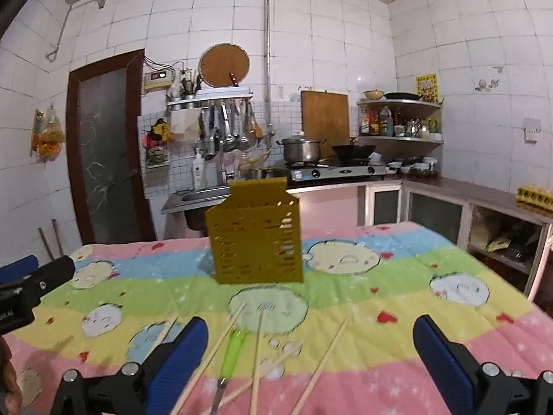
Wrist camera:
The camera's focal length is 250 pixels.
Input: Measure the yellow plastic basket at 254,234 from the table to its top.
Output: about 14.0 cm
